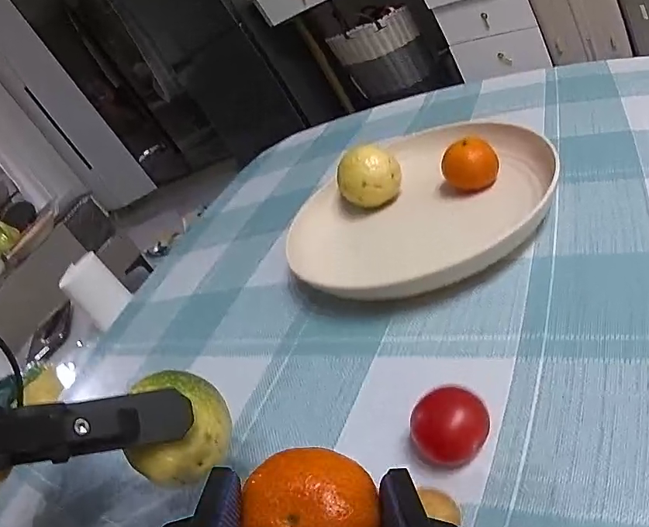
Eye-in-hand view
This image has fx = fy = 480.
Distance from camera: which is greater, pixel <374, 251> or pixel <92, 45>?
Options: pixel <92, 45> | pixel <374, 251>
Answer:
pixel <92, 45>
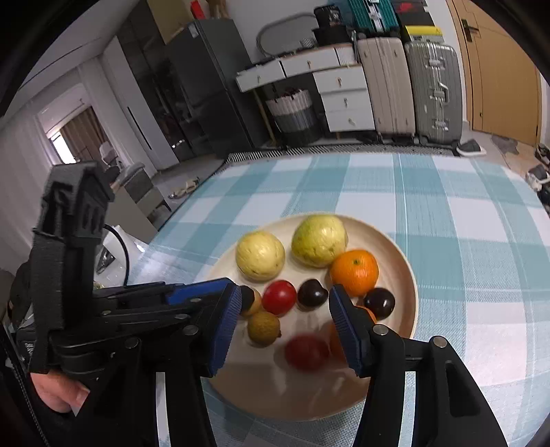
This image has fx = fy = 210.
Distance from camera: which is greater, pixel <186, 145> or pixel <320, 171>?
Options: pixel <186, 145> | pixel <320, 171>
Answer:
pixel <186, 145>
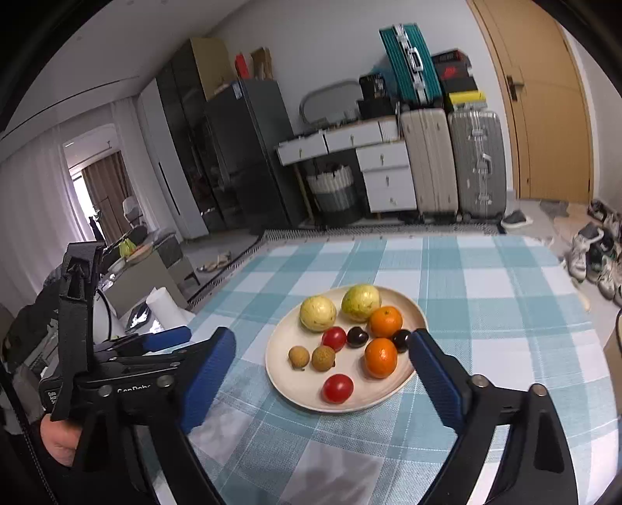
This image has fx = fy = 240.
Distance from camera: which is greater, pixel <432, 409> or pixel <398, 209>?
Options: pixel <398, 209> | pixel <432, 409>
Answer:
pixel <398, 209>
